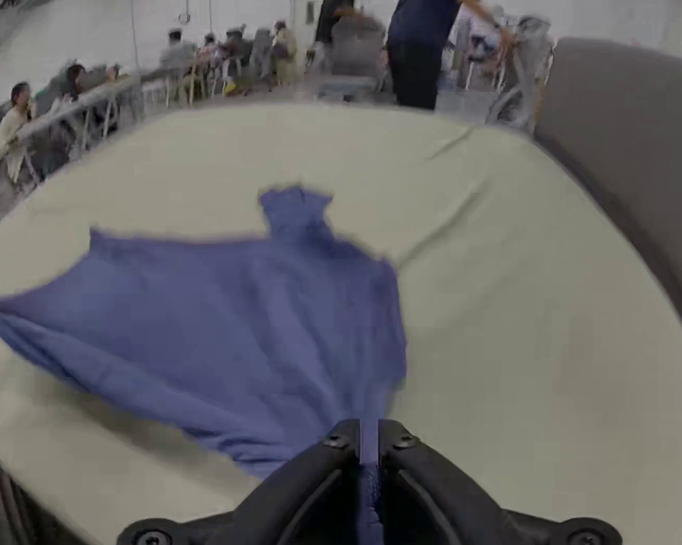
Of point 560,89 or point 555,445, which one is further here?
point 560,89

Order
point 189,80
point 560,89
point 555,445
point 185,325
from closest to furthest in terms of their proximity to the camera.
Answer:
point 555,445
point 185,325
point 560,89
point 189,80

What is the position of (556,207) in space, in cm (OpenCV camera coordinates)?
(49.2, -16.2, 56.0)

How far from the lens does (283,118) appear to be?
0.996 metres

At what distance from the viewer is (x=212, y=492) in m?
0.191

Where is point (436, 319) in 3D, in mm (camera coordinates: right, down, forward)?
(111, 54, 329)

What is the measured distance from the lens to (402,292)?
35.9 cm

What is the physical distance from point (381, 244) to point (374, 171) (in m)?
0.261

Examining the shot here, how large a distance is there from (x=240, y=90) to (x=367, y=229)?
189.80 inches

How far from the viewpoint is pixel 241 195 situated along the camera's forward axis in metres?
0.545

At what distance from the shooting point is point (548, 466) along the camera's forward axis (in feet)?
0.633

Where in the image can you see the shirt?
[244, 314]

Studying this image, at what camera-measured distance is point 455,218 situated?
49.2 cm

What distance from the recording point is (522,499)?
17.5 cm

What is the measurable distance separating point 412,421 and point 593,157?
0.913 m

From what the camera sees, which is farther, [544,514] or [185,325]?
[185,325]

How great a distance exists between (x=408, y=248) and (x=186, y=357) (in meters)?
0.321

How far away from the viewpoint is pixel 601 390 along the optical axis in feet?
0.790
